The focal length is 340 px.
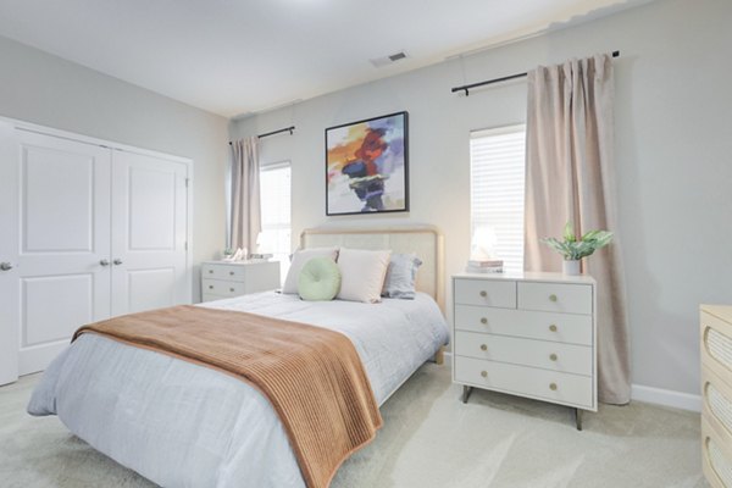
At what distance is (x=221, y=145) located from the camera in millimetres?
4242

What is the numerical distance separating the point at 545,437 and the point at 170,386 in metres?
1.84

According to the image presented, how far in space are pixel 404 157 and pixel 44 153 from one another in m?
3.01

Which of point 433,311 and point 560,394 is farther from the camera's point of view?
point 433,311

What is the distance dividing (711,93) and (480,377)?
2223 millimetres

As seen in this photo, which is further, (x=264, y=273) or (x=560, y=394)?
(x=264, y=273)

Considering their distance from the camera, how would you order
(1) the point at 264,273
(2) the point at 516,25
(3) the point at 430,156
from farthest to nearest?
(1) the point at 264,273 → (3) the point at 430,156 → (2) the point at 516,25

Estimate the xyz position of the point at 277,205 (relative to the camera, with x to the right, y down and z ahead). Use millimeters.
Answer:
(-1043, -453, 4043)

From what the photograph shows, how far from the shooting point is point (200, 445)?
119 cm

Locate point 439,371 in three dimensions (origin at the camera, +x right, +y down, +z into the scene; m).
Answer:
(0.59, 1.02, 2.74)

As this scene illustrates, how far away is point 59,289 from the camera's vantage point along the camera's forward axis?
292 cm

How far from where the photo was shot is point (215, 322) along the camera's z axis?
72.2 inches

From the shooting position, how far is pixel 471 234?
284 cm

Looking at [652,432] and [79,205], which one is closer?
[652,432]

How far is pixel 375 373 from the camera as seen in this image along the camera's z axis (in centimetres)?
175

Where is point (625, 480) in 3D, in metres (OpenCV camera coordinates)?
(1.13, 1.03, 1.50)

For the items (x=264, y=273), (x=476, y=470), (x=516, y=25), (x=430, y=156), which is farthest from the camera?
(x=264, y=273)

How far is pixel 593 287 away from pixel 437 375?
4.31ft

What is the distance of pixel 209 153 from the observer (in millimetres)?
4105

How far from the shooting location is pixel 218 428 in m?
1.17

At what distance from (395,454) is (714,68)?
9.45 ft

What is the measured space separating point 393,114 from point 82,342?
2788 millimetres

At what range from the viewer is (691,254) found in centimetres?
212
